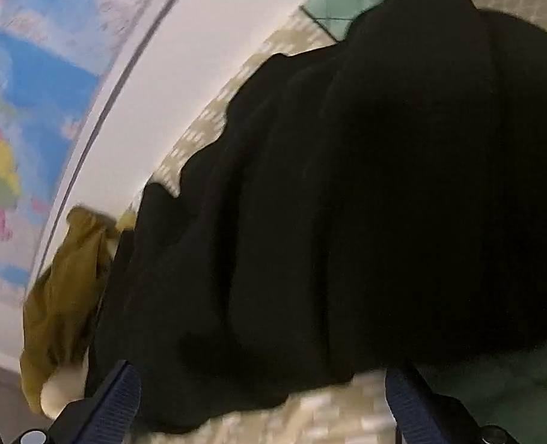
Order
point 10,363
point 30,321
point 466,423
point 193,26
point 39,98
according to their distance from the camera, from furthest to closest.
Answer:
1. point 10,363
2. point 30,321
3. point 39,98
4. point 193,26
5. point 466,423

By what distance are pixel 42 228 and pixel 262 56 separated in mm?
420

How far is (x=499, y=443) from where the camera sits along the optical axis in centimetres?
5.8

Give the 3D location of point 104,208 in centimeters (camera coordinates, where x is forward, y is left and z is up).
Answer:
(44.9, 21.9, 2.3)

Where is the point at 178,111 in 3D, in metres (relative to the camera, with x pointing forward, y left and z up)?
(0.339, 0.089, 0.108)

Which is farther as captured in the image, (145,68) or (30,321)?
(30,321)

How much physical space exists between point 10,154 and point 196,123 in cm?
25.8

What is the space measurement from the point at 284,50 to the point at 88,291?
0.329m

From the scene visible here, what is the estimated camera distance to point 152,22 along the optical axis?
0.274 meters

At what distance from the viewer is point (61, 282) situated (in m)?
0.408

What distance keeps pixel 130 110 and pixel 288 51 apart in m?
0.171

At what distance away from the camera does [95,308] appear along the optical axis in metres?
0.375

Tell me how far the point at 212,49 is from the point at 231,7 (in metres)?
0.042

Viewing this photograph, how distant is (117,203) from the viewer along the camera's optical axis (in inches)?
17.38

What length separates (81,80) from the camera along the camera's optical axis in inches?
12.44

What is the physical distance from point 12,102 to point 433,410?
45.3 centimetres

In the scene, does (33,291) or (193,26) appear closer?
(193,26)

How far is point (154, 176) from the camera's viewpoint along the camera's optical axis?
1.298 feet

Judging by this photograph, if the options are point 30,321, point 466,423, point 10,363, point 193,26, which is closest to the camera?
point 466,423

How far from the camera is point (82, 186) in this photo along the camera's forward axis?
42.3 cm

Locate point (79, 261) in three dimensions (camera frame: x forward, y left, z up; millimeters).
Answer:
(421, 245, -44)

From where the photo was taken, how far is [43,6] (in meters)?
0.252

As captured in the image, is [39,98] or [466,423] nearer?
[466,423]
